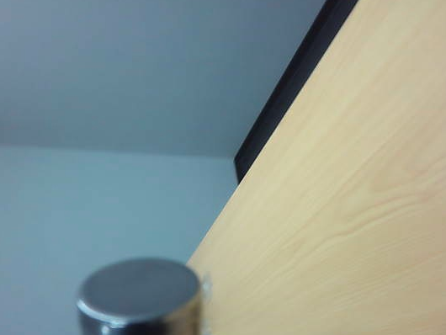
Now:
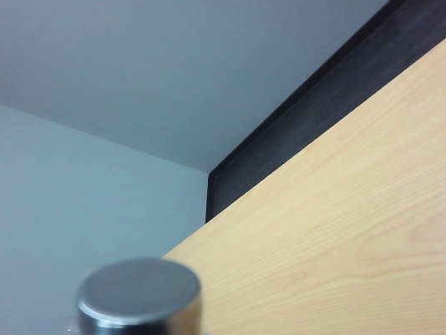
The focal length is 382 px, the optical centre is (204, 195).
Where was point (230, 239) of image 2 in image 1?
[242, 223]
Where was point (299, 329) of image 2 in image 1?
[308, 293]
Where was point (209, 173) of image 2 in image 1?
[234, 158]
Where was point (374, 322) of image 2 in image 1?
[360, 273]
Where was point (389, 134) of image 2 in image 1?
[339, 94]
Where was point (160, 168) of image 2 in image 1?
[184, 166]
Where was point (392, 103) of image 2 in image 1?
[336, 63]
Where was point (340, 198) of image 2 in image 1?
[315, 164]
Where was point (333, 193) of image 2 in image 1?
[309, 160]
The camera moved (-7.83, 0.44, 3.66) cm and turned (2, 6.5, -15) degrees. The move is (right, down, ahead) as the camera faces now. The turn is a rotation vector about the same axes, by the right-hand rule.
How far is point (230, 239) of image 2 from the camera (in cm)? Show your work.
Match in image 1: (242, 223)
Lens distortion: small
With the camera's turn undone = (242, 223) rotated by (-2, -6.5, 15) degrees = (189, 239)
Disparity in x = 189 - 230 = -41 px
Pixels from centre = 189 - 204 = -15 px
Depth = (focal length * move right - pixels from centre * move ahead) / disparity = (382 * (-7.83) - (-15) * 3.66) / (-41) = (-2991.06 - (-54.9)) / (-41) = -2936.16 / (-41) = 71.6 cm
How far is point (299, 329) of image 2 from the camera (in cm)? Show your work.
Match in image 1: (308, 293)
Lens distortion: small
With the camera's turn undone = (308, 293) rotated by (-2, -6.5, 15) degrees = (234, 323)
Disparity in x = 234 - 299 = -65 px
Pixels from centre = 234 - 204 = 30 px
Depth = (focal length * move right - pixels from centre * move ahead) / disparity = (382 * (-7.83) - 30 * 3.66) / (-65) = (-2991.06 - 109.8) / (-65) = -3100.86 / (-65) = 47.7 cm
